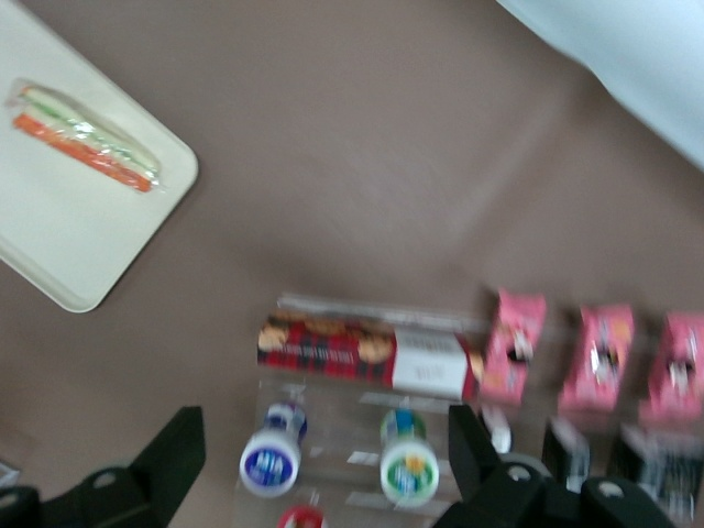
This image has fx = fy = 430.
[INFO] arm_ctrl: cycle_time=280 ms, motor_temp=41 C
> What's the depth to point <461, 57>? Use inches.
around 20.4 inches
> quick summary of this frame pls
A gripper is over a clear rack of bottles, pink packets and a red plaid cookie package, with a wrapped sandwich on a pale tray at the upper left.
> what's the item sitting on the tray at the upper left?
It's a sandwich in clear plastic wrap.
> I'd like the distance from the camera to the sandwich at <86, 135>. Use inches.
around 20.1 inches
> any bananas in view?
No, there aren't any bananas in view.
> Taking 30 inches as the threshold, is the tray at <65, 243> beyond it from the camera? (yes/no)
no
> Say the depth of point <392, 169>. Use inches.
around 20.9 inches
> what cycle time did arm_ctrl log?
280 ms
